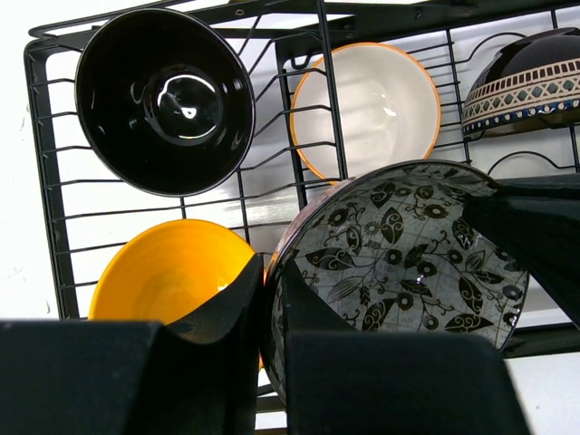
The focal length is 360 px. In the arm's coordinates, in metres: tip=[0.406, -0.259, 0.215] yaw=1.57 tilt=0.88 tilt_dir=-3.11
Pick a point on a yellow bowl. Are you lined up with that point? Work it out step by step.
Yellow bowl: at (178, 263)
Where the gripper would land if it went straight down: (274, 261)
Error right in the image ≈ -0.074 m
Error up in the image ≈ -0.012 m
Image right, in the arm's axes = (cos(yaw), sin(yaw)) = (cos(1.57), sin(1.57)) = (0.001, 1.000)
Image up, in the arm's axes = (-sin(yaw), cos(yaw)) = (-1.000, 0.001)
Move = error right · image right + error up · image up = -0.074 · (0.001, 1.000) + (-0.012) · (-1.000, 0.001) = (0.012, -0.074) m
Target = tip + move = (0.406, -0.259) + (0.012, -0.074) = (0.418, -0.333) m
Length of the move = √(0.012² + (-0.074)²) = 0.075 m
Lined up (within 0.02 m)? 0.075 ≥ 0.02, so no
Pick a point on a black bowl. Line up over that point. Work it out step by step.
Black bowl: at (166, 109)
Where the gripper would land if it went straight down: (274, 261)
Error right in the image ≈ -0.090 m
Error up in the image ≈ 0.098 m
Image right, in the arm's axes = (cos(yaw), sin(yaw)) = (cos(1.57), sin(1.57)) = (0.001, 1.000)
Image up, in the arm's axes = (-sin(yaw), cos(yaw)) = (-1.000, 0.001)
Move = error right · image right + error up · image up = -0.090 · (0.001, 1.000) + 0.098 · (-1.000, 0.001) = (-0.098, -0.090) m
Target = tip + move = (0.406, -0.259) + (-0.098, -0.090) = (0.308, -0.349) m
Length of the move = √((-0.098)² + (-0.090)²) = 0.133 m
Already lined up (within 0.02 m)? 0.133 ≥ 0.02, so no
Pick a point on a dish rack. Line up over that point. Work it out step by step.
Dish rack: at (93, 212)
Where the gripper would land if it went straight down: (274, 261)
Error right in the image ≈ -0.212 m
Error up in the image ≈ 0.023 m
Image right, in the arm's axes = (cos(yaw), sin(yaw)) = (cos(1.57), sin(1.57)) = (0.001, 1.000)
Image up, in the arm's axes = (-sin(yaw), cos(yaw)) = (-1.000, 0.001)
Move = error right · image right + error up · image up = -0.212 · (0.001, 1.000) + 0.023 · (-1.000, 0.001) = (-0.023, -0.212) m
Target = tip + move = (0.406, -0.259) + (-0.023, -0.212) = (0.383, -0.471) m
Length of the move = √((-0.023)² + (-0.212)²) = 0.213 m
Already lined up (within 0.02 m)? 0.213 ≥ 0.02, so no
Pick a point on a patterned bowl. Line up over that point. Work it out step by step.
Patterned bowl: at (526, 91)
Where the gripper would land if it went straight down: (274, 261)
Error right in the image ≈ 0.156 m
Error up in the image ≈ 0.102 m
Image right, in the arm's axes = (cos(yaw), sin(yaw)) = (cos(1.57), sin(1.57)) = (0.001, 1.000)
Image up, in the arm's axes = (-sin(yaw), cos(yaw)) = (-1.000, 0.001)
Move = error right · image right + error up · image up = 0.156 · (0.001, 1.000) + 0.102 · (-1.000, 0.001) = (-0.102, 0.156) m
Target = tip + move = (0.406, -0.259) + (-0.102, 0.156) = (0.304, -0.103) m
Length of the move = √((-0.102)² + 0.156²) = 0.186 m
Already lined up (within 0.02 m)? 0.186 ≥ 0.02, so no
